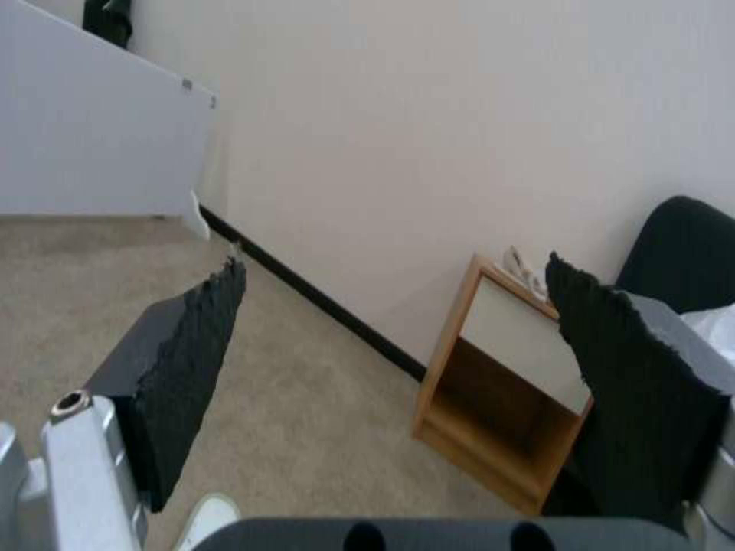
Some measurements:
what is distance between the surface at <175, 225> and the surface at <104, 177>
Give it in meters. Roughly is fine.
Approximately 0.3 m
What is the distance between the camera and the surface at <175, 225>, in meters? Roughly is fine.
Approximately 1.5 m
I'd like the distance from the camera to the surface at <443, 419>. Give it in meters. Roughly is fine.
Approximately 1.1 m
